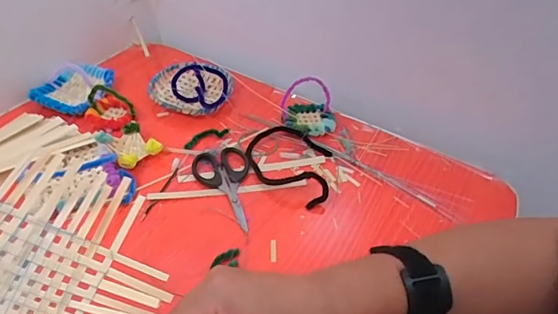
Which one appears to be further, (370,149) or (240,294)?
(370,149)

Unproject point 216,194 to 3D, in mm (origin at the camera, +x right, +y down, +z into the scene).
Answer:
(-68, 40, 469)

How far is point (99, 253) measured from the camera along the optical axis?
28.8cm

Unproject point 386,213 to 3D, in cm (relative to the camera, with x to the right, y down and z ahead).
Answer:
(11.5, 6.1, 46.5)

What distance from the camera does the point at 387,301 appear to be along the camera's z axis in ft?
1.011

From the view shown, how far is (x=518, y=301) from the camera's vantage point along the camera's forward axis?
33.1 centimetres

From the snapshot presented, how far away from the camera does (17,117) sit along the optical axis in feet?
1.752

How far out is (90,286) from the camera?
10.92 inches

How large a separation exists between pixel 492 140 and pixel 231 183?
50.1 centimetres

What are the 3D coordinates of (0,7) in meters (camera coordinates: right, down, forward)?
(-0.386, -0.208, 0.601)

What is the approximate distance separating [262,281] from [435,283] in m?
0.132

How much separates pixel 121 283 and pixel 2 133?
0.338 meters

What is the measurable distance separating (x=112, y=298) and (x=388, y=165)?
13.80 inches

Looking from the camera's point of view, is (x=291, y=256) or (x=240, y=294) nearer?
(x=240, y=294)

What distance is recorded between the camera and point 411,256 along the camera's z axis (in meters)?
0.340

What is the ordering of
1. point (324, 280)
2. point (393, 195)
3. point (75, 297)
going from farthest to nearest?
point (393, 195) > point (324, 280) > point (75, 297)

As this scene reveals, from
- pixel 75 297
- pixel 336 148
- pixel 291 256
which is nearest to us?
pixel 75 297

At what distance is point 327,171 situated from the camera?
1.657 ft

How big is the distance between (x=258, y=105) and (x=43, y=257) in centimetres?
36.0

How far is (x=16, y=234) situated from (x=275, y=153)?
0.299m

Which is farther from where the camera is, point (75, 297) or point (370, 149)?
point (370, 149)

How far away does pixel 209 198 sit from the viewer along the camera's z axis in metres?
0.463

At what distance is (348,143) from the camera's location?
0.543 meters
